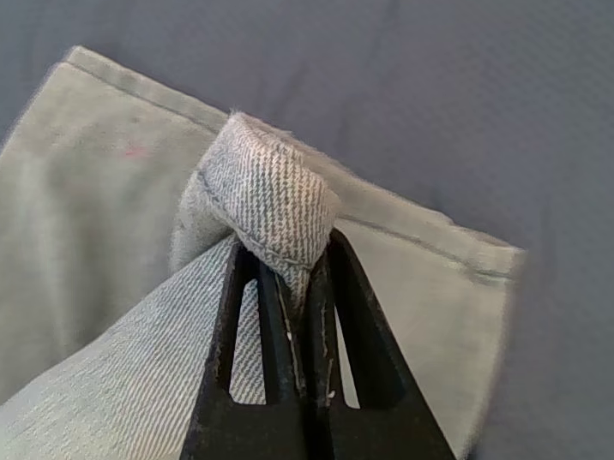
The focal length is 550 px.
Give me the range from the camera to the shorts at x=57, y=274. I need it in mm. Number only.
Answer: 329
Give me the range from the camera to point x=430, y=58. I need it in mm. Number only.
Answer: 359
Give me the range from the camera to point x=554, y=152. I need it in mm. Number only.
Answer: 329
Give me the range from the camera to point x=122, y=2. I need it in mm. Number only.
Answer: 410
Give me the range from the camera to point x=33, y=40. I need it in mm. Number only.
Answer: 408
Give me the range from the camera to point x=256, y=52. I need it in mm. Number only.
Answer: 377
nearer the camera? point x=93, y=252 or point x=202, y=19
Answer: point x=93, y=252
